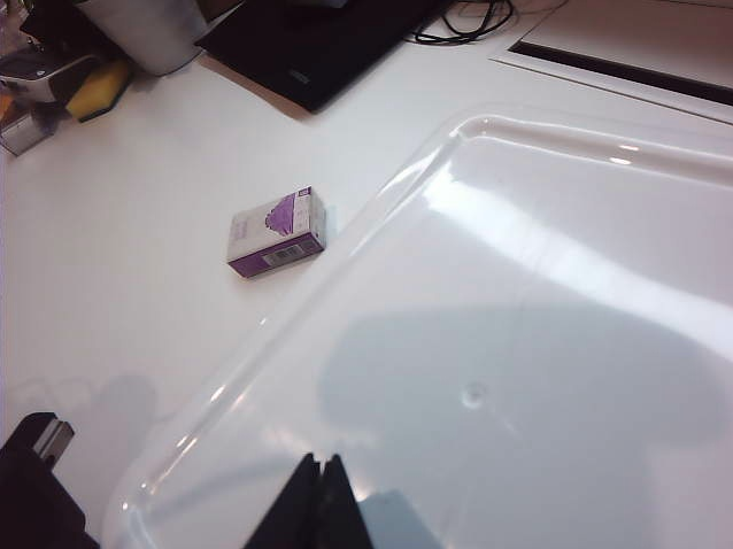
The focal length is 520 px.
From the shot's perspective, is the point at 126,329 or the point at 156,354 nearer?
the point at 156,354

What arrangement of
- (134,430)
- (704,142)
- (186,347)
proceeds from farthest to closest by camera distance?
1. (186,347)
2. (134,430)
3. (704,142)

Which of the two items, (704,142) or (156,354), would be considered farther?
(156,354)

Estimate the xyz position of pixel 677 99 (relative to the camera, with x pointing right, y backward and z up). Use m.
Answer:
(0.210, -0.351, 0.118)

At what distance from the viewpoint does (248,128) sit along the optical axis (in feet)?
1.894

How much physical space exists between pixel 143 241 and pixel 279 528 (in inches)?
19.56

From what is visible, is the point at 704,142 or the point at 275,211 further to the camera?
the point at 275,211

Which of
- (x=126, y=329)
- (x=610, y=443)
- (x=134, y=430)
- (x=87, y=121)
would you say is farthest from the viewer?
(x=87, y=121)

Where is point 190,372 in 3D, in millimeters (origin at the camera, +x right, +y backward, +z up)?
(-129, -386, -72)

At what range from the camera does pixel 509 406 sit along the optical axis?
0.896 ft

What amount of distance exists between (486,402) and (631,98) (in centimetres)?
24.6

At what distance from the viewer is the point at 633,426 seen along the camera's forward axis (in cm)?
24.3

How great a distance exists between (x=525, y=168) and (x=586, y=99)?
0.076 metres

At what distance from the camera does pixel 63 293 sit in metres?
0.525

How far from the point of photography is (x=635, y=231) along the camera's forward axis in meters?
0.304

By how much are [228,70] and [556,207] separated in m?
0.524

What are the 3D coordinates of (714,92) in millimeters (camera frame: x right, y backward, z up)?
(229, -342, 120)

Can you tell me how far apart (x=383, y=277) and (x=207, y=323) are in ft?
0.488

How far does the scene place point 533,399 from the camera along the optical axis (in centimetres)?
27.0

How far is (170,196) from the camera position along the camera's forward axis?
555mm

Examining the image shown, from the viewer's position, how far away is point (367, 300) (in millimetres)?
357

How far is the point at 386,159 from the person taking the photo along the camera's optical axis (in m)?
0.443

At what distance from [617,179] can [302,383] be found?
0.239 meters
